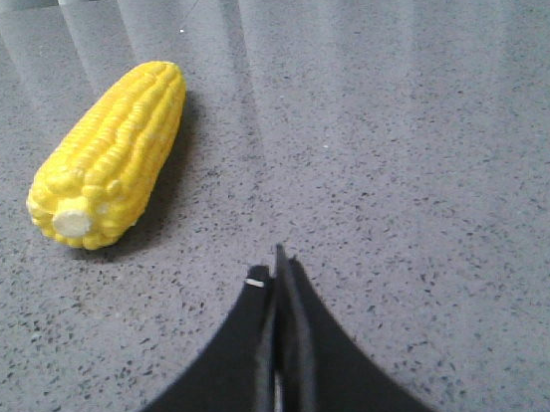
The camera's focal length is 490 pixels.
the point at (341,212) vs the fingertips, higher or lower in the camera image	higher
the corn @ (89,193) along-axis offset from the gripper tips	9.0 centimetres
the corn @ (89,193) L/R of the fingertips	left
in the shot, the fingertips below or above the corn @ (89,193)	below
